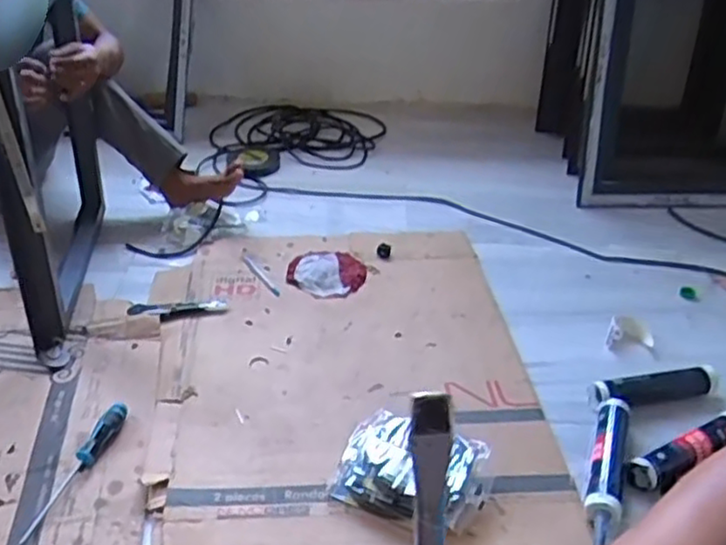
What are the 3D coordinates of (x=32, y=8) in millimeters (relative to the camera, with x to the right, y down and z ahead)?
(-566, -452, 1156)

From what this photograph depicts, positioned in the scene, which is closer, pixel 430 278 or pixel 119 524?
pixel 119 524

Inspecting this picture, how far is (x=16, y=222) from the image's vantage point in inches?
42.20

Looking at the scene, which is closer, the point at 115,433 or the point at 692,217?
the point at 115,433

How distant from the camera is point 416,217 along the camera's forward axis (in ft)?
5.307

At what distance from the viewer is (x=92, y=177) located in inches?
59.74

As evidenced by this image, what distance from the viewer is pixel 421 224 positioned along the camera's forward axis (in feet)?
5.252

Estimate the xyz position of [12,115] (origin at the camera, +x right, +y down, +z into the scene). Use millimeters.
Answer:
(-510, -228, 982)

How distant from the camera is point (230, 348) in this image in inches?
48.46

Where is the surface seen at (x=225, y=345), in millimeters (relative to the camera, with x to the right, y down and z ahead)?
(-249, 132, 1237)

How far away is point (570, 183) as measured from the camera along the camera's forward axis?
1.764m

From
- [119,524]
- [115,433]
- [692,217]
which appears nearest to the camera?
[119,524]

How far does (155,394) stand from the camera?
1127 mm

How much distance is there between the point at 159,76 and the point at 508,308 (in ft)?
4.661

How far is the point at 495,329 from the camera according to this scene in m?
1.300

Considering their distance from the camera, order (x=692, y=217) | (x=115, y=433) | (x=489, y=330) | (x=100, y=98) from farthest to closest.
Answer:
(x=692, y=217) > (x=100, y=98) > (x=489, y=330) > (x=115, y=433)

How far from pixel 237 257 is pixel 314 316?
250mm

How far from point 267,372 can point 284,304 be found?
0.619ft

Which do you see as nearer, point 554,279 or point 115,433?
point 115,433

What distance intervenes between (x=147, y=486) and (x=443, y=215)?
948 millimetres

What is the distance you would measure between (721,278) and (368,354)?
0.768 meters

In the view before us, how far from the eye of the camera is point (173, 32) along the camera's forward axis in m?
1.981

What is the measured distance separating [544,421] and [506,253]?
0.503 m
